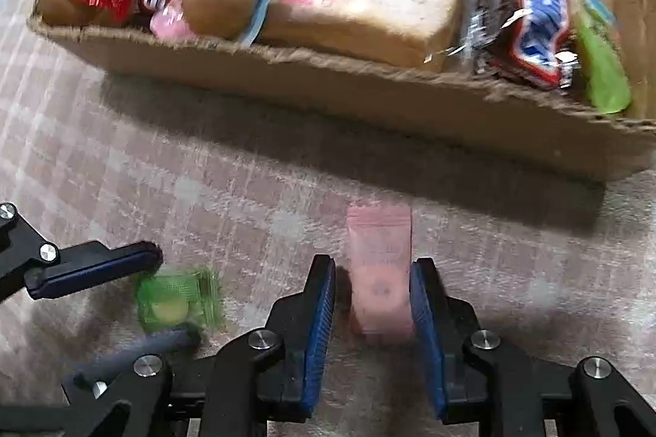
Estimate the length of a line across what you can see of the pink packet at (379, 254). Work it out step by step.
Real span ≈ 4.7 cm
Edges: (379, 204), (380, 336)
Span in pixels = √((380 − 379)² + (336 − 204)²) = 132 px
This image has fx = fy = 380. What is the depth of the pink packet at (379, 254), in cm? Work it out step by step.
Depth = focal length × real span / span in pixels = 380 × 4.7 / 132 = 13.5 cm
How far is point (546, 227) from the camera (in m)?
0.12
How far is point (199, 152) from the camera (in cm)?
14.7
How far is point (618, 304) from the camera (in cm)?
11.3
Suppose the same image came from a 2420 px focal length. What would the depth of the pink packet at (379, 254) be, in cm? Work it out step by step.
Depth = focal length × real span / span in pixels = 2420 × 4.7 / 132 = 86.2 cm
